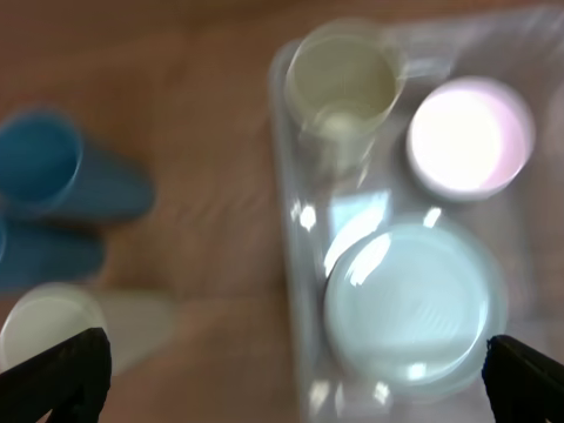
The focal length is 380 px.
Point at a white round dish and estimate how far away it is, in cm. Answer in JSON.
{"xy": [415, 294], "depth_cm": 42.8}
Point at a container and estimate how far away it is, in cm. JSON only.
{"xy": [549, 225], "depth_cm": 41.7}
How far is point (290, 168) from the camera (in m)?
0.369
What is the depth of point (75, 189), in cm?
32.6
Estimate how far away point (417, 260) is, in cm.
43.2
